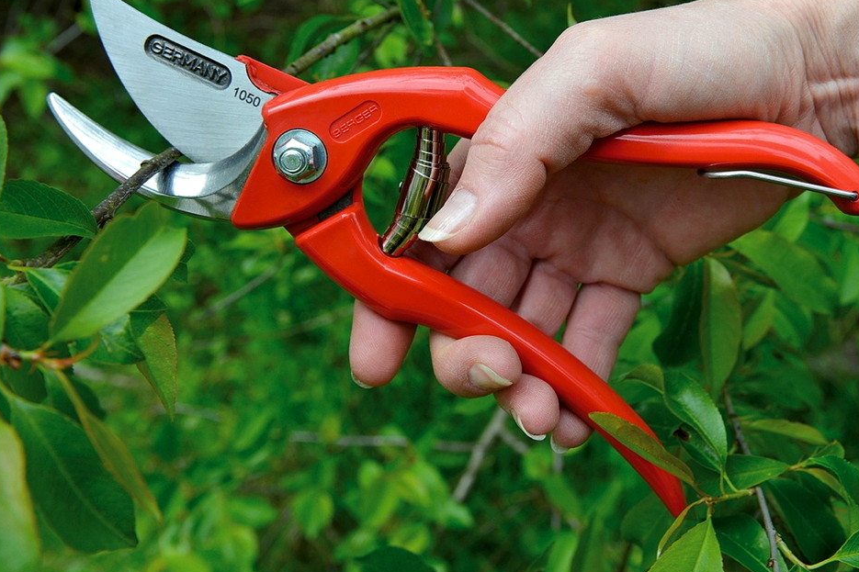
Input: Length of the straight line joining the gardening tool at (327, 163) and the grip handle at (468, 319)? Tell me briefly.
Output: Somewhere around 0.055 meters.
Input: How far from the camera would you say the gardening tool at (327, 163) is? Tell me briefly.
Output: I'd estimate 0.237 meters.
Input: Which has more distance from the camera: the spot at pixel (502, 276) or the spot at pixel (740, 72)? Tell me briefly.
Output: The spot at pixel (502, 276) is the farther one.
Input: distance from camera to the grip handle at (468, 319)? Tell me briefly.
Output: Maybe 0.245 meters.
